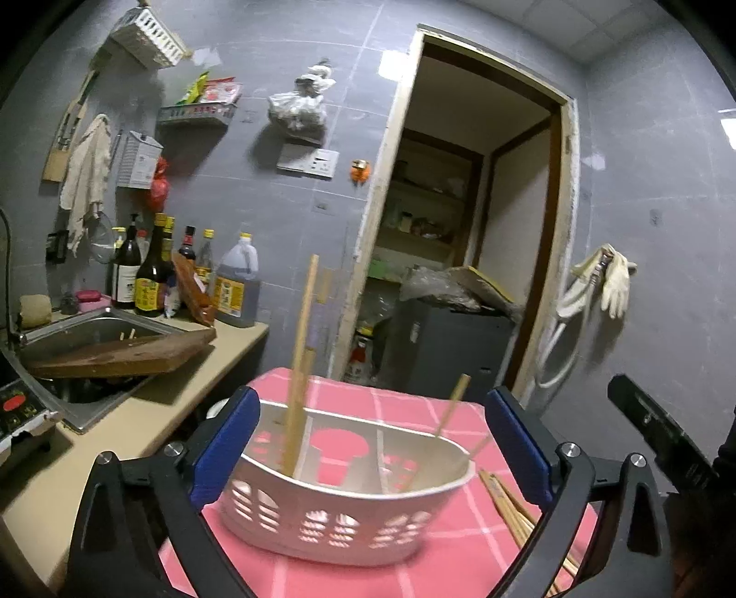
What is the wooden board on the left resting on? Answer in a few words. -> The metal sink
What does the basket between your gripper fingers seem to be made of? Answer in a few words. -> White plastic
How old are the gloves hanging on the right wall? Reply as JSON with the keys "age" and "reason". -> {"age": null, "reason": "I can't tell how old the gloves are from a photo."}
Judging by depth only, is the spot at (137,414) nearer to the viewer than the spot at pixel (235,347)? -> yes
